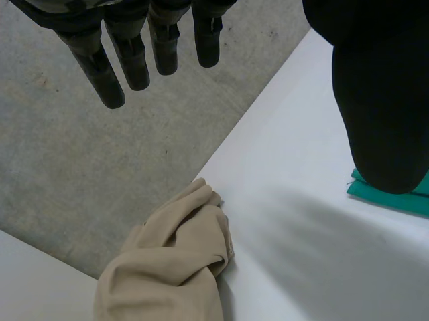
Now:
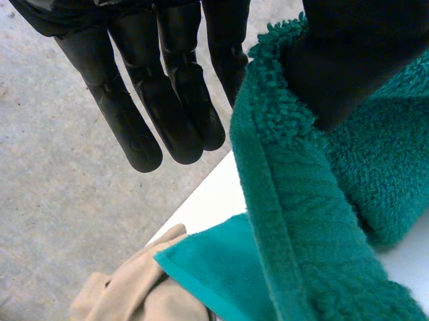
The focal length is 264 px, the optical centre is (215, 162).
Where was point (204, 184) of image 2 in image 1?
[221, 147]
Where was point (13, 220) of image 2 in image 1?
[66, 187]
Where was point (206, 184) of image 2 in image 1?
[223, 147]
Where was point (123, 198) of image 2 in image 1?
[151, 164]
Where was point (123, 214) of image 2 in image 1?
[153, 178]
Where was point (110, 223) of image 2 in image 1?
[143, 186]
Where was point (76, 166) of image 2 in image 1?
[109, 140]
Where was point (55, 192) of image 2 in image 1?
[96, 163]
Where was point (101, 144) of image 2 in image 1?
[128, 119]
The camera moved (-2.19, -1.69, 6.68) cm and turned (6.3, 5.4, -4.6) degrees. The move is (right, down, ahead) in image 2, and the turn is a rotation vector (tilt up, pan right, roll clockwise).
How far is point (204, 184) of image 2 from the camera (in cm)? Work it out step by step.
Same point in image 1: (221, 147)
Lens distortion: small
With the camera's turn undone = (221, 147) rotated by (-6.3, -5.4, 4.6) degrees = (196, 176)
Disparity in x = 196 - 204 = -8 px, too small to triangulate
Depth by eye ≈ 60.8 cm
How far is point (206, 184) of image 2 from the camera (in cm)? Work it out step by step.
Same point in image 1: (223, 147)
Lens distortion: small
With the camera's turn undone = (223, 147) rotated by (-6.3, -5.4, 4.6) degrees = (198, 176)
Disparity in x = 198 - 206 = -8 px, too small to triangulate
Depth by eye ≈ 59.2 cm
